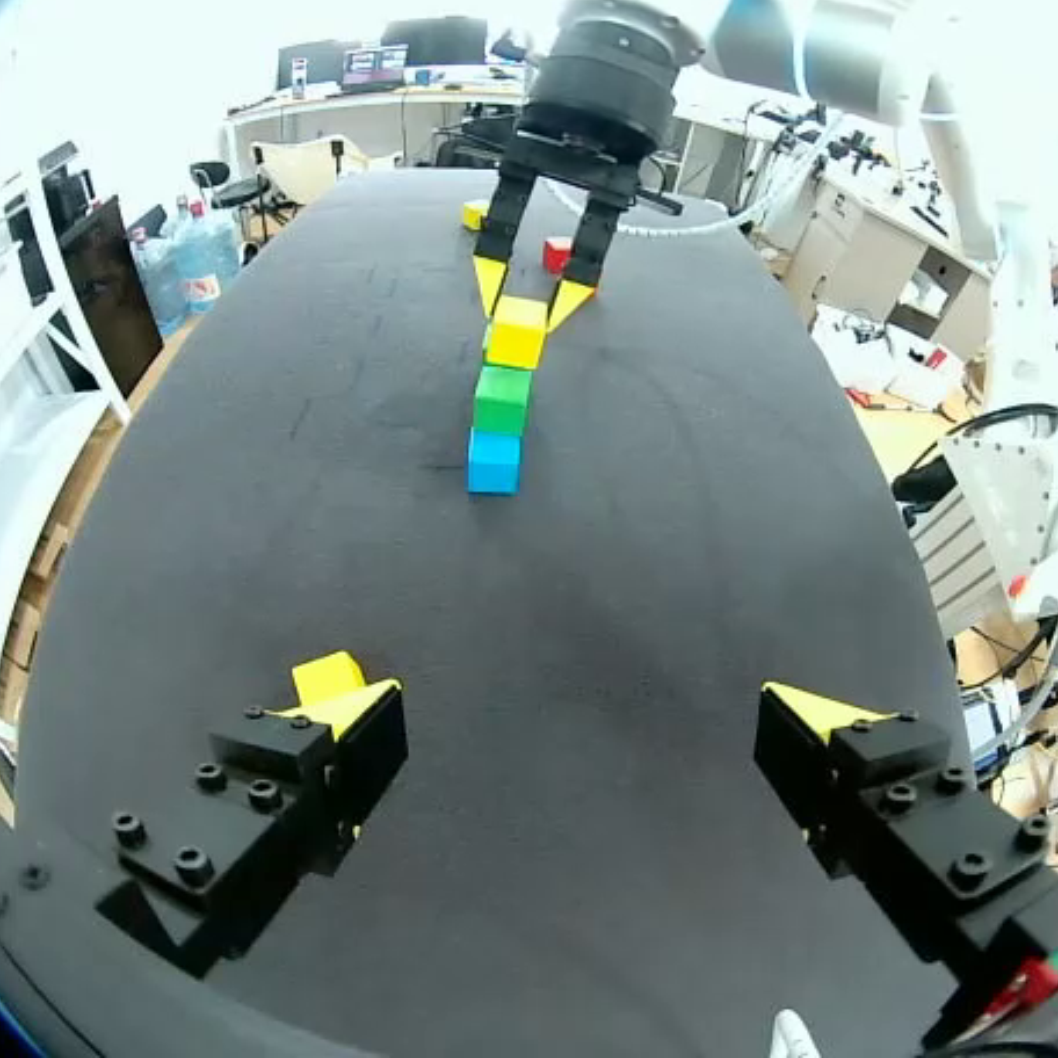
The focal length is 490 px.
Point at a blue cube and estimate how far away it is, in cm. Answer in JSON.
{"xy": [493, 453], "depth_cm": 28.9}
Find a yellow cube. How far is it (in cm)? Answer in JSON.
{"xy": [518, 328], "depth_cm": 26.2}
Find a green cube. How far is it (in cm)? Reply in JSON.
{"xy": [502, 395], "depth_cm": 27.7}
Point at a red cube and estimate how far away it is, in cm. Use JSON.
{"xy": [548, 256], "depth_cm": 47.9}
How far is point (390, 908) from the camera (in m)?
0.164
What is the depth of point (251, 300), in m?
0.398
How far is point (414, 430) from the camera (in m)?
0.329
